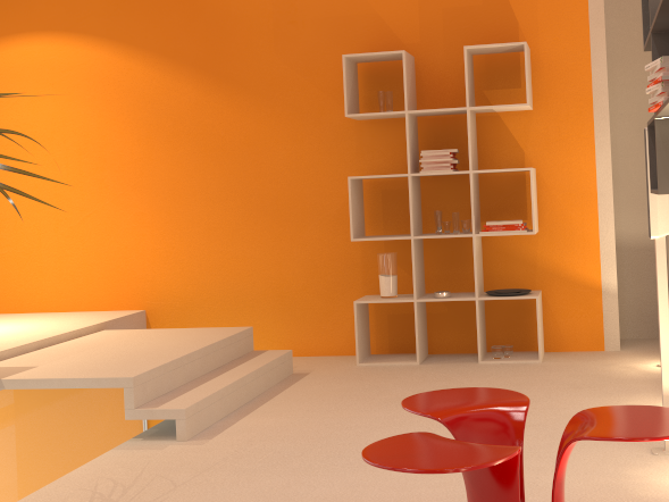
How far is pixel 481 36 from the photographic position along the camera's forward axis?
21.6ft

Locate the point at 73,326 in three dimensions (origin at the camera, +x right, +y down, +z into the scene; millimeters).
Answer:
(-1639, 469, 6563)

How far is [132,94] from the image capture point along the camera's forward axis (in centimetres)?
723

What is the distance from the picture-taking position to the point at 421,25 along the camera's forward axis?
667 cm

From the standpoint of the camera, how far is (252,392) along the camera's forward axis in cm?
567

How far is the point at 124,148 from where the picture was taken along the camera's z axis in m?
7.27

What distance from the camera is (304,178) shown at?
6.95 meters

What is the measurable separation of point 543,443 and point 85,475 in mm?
1912

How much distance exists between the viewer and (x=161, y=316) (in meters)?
7.28

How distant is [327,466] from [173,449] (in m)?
0.83

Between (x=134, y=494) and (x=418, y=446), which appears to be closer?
(x=418, y=446)

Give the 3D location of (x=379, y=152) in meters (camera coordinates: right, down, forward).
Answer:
(0.31, -0.67, 6.80)

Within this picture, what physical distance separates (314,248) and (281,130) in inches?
33.3

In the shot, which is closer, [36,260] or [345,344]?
[345,344]

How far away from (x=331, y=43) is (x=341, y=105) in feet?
1.40

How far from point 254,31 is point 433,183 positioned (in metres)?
1.64

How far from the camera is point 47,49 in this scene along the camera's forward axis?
7377 mm

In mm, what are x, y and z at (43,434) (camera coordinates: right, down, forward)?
(-1676, 1056, 6092)

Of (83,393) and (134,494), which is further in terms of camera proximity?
(83,393)

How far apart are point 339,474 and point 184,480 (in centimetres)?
61

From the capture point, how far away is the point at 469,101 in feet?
20.6

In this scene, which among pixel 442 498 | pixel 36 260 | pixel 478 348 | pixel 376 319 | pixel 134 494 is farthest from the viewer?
pixel 36 260

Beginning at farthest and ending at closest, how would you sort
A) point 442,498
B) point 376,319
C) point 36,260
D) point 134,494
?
point 36,260, point 376,319, point 134,494, point 442,498
